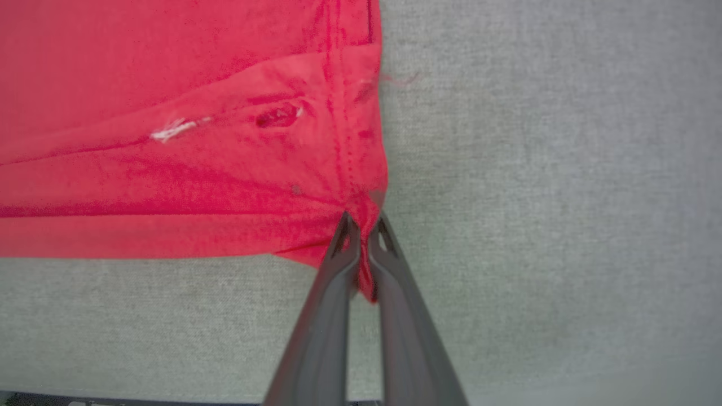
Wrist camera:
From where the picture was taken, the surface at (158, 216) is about 5 inches away.
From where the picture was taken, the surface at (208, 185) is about 5 inches away.
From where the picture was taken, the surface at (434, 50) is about 5 inches away.
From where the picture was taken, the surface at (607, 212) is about 5 inches away.
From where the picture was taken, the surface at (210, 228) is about 5 inches away.
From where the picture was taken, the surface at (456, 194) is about 5 inches away.
